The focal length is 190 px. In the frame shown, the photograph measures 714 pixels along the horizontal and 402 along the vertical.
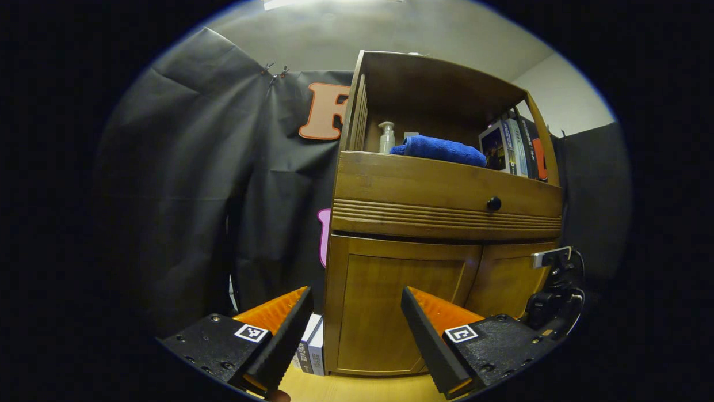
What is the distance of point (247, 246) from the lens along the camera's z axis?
1.760 ft

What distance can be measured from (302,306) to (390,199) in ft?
0.71

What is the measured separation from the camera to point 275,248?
23.03 inches

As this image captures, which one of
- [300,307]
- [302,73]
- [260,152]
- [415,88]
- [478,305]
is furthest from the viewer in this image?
[302,73]

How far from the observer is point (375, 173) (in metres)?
0.29

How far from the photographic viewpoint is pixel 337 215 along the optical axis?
0.28 metres

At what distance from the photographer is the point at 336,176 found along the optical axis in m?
0.30

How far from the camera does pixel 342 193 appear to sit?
0.949 feet

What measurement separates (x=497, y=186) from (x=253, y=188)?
0.69 metres

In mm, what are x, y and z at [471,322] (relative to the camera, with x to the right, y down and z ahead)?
(70, 84, 72)

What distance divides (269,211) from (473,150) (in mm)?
636

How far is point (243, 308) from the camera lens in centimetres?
51.1

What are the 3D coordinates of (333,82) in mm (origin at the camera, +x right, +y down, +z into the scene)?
(-118, -676, 743)

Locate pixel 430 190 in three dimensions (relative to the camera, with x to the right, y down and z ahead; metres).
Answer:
(0.118, -0.019, 0.280)

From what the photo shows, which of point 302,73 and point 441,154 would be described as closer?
point 441,154

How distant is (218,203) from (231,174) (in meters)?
0.12

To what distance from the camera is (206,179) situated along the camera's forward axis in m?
0.40

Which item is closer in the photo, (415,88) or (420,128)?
(415,88)

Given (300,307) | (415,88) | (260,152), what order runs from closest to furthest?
(300,307) < (415,88) < (260,152)

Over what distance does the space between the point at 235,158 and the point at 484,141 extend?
0.88 metres

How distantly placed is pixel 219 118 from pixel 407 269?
28.50 inches

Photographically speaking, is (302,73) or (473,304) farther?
(302,73)

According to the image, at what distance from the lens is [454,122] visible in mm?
650
